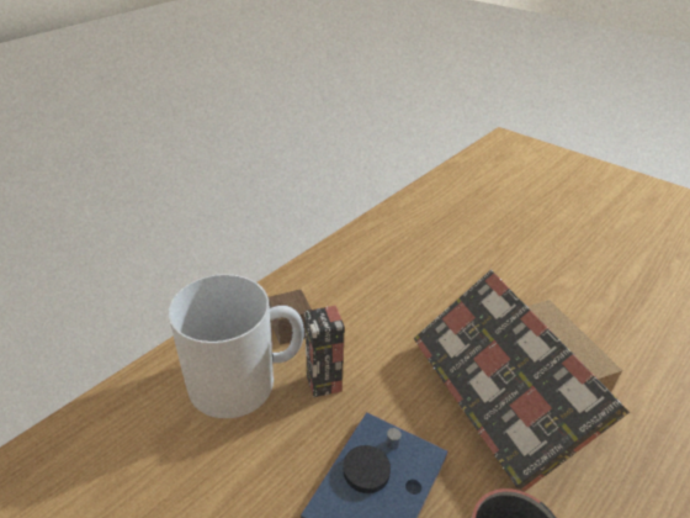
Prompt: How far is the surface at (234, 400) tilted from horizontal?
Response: ~89 degrees

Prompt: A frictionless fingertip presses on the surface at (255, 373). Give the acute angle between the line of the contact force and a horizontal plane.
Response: ~1 degree

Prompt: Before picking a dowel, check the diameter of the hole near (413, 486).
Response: ~13 mm

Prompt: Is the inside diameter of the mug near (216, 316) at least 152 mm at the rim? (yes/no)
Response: no

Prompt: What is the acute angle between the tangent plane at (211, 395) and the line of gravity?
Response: ~1 degree

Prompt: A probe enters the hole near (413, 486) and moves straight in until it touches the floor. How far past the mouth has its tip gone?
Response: ~7 mm

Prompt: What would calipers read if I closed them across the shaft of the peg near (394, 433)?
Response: ~11 mm

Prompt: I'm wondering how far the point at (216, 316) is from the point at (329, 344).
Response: ~121 mm

